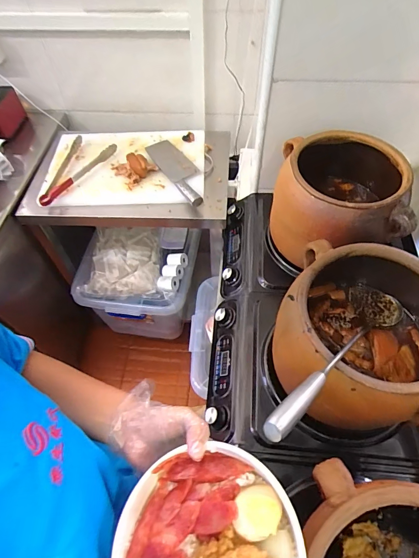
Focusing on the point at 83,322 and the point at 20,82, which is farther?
the point at 83,322

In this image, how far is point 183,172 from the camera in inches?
38.88

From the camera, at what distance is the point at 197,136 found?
3.556 feet

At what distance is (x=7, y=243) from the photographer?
1127mm

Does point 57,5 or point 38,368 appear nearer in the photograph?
point 38,368

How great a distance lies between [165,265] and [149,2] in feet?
2.35

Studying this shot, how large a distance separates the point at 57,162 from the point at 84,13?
1.273 feet

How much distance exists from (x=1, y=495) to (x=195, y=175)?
0.87 m

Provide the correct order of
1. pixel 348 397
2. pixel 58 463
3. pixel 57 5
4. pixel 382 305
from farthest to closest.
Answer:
pixel 57 5
pixel 382 305
pixel 348 397
pixel 58 463

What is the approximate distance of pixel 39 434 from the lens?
0.909 feet

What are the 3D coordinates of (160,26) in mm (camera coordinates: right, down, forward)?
(-129, -668, 896)

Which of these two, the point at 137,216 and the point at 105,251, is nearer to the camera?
the point at 137,216

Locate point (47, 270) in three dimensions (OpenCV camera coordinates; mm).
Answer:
(-592, -32, 1240)

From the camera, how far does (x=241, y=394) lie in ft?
2.21

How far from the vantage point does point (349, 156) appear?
76.0 cm

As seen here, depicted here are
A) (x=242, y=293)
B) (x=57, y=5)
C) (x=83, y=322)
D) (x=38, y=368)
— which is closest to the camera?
(x=38, y=368)

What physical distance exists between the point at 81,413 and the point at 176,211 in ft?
2.14

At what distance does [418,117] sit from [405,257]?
429 mm

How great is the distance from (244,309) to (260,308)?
37mm

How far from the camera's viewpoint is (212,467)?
32.2 cm

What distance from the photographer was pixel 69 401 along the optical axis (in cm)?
39.7

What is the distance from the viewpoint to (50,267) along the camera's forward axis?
1.24 m

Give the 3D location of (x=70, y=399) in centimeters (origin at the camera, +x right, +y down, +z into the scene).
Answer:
(-16.3, 14.1, 39.9)
